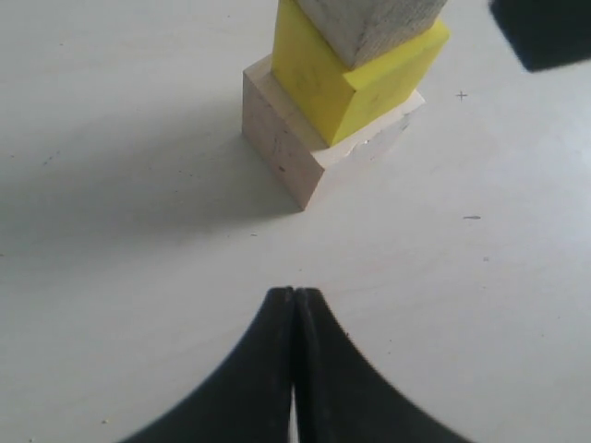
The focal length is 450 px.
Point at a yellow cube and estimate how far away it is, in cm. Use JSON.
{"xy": [342, 99], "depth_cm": 21.4}
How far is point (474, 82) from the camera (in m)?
0.38
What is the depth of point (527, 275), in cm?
33.0
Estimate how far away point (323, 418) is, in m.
0.06
